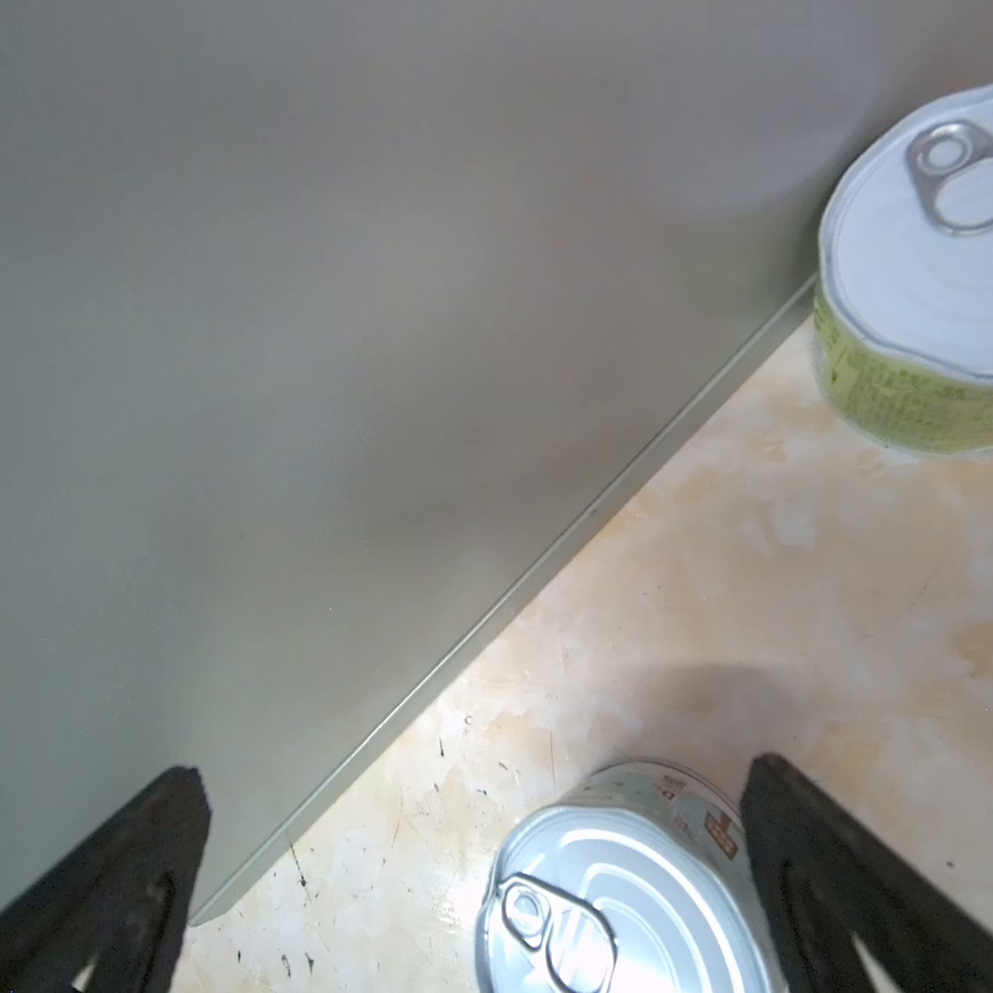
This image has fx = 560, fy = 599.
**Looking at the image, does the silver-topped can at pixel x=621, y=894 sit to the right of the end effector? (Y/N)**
Y

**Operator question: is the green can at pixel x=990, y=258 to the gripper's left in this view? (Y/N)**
N

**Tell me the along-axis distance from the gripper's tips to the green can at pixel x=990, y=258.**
7.6 centimetres

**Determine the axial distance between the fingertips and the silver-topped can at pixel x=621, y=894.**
1.8 centimetres

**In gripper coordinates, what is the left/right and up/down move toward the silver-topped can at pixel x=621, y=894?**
right: 3.9 centimetres, down: 6.4 centimetres

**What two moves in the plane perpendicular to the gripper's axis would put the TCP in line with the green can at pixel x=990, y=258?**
right: 12.5 centimetres, up: 7.0 centimetres

